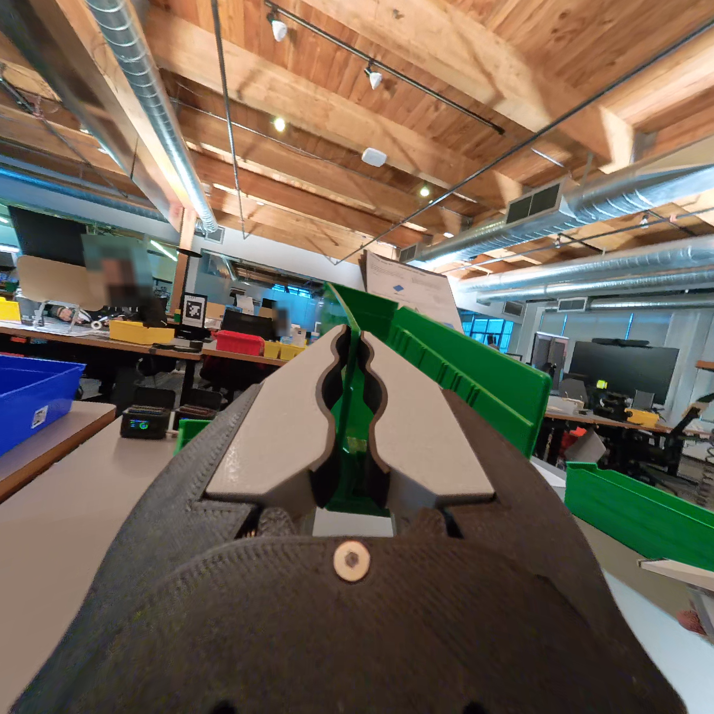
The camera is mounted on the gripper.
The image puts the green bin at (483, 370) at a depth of 191 millimetres.
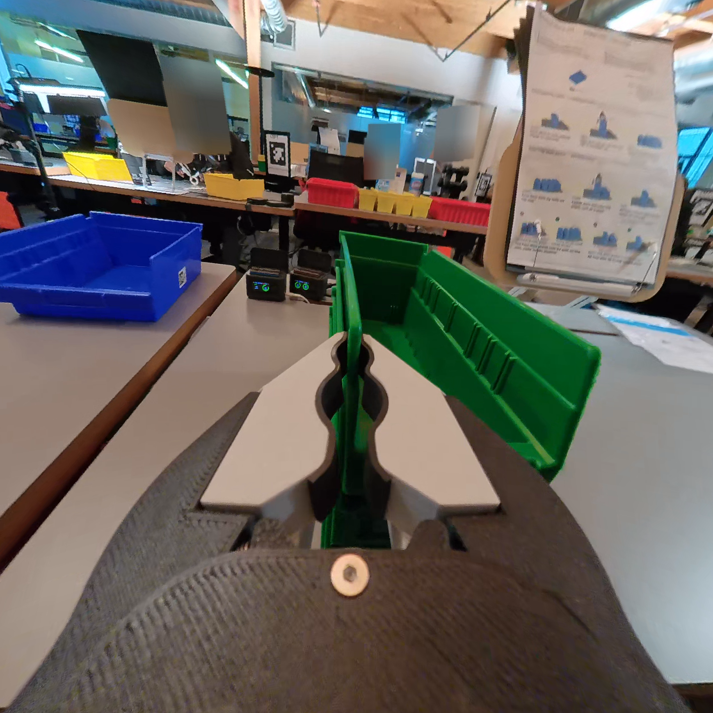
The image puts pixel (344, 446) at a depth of 133 millimetres.
